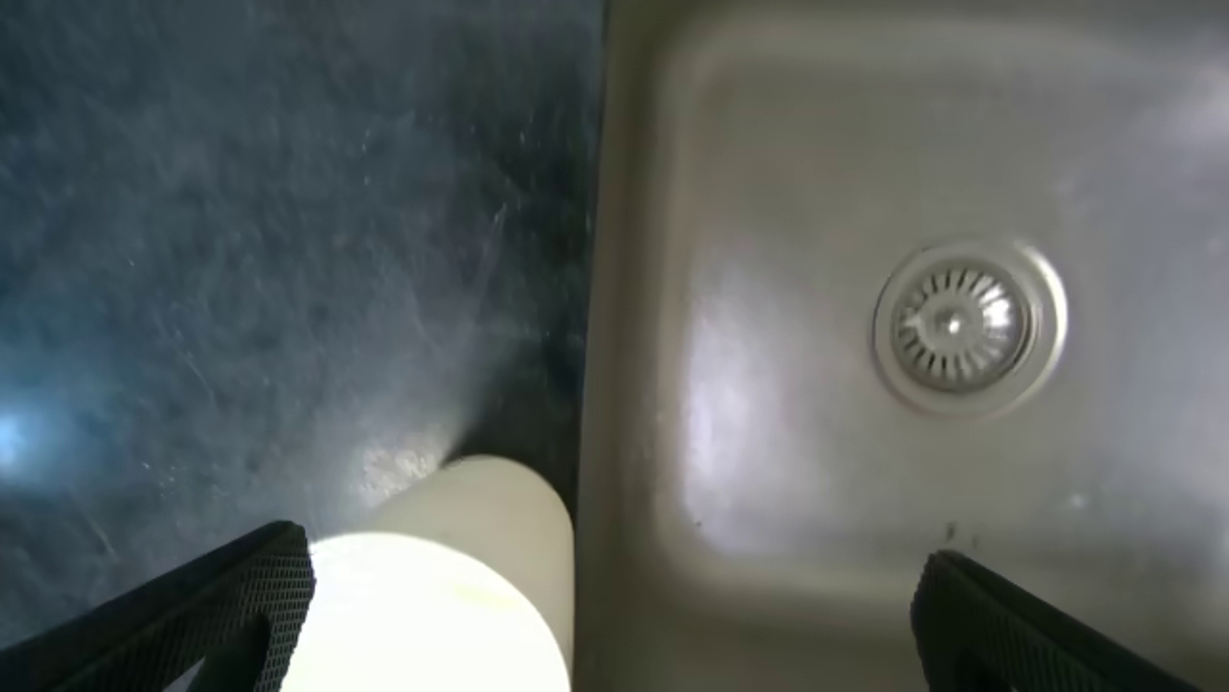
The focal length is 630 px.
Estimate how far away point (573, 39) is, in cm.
19.8
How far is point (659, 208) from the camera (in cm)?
38.2
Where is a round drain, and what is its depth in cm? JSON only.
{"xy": [970, 314], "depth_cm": 40.6}
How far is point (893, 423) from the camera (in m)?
0.414
